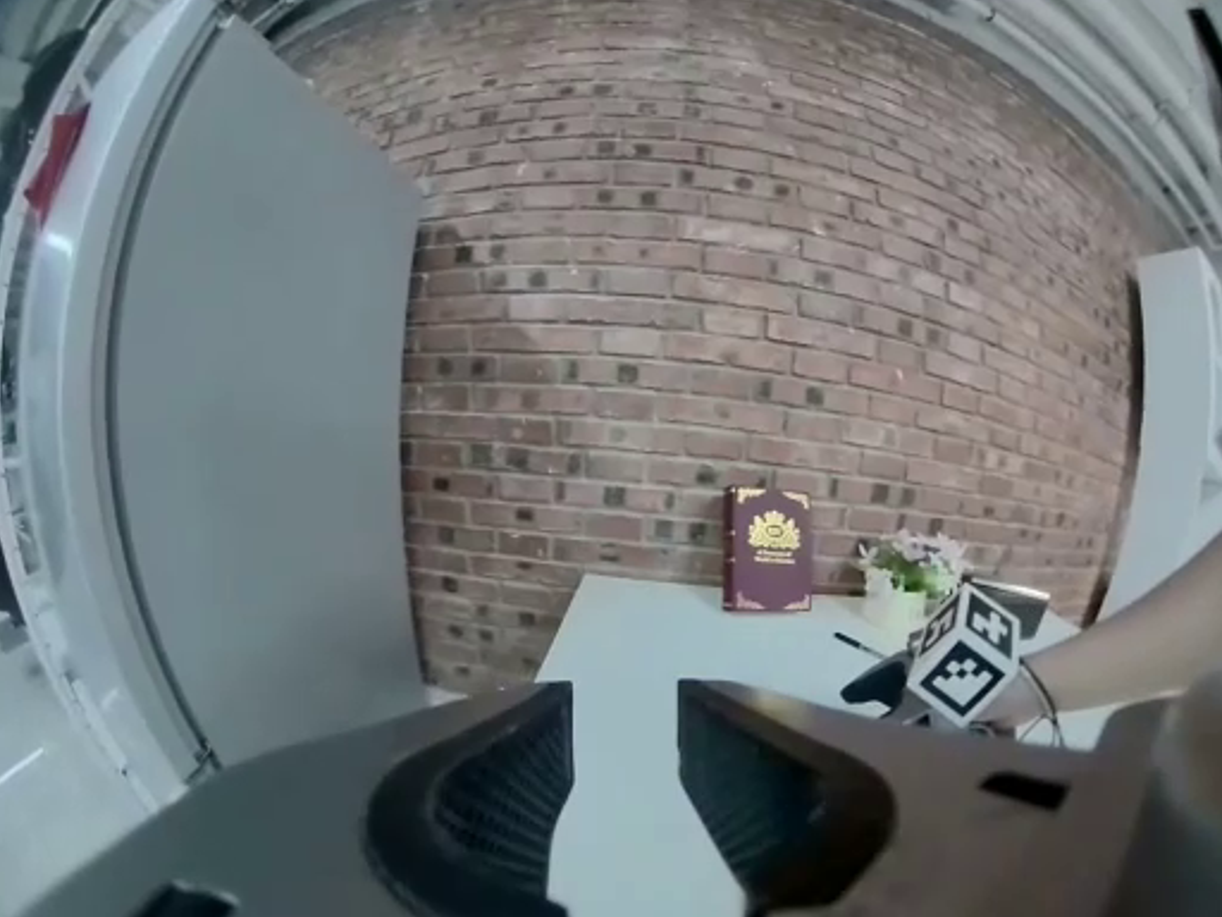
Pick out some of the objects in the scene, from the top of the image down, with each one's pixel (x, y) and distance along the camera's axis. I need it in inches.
- dark red book: [767, 533]; 23.9 in
- potted flower plant: [905, 574]; 20.9 in

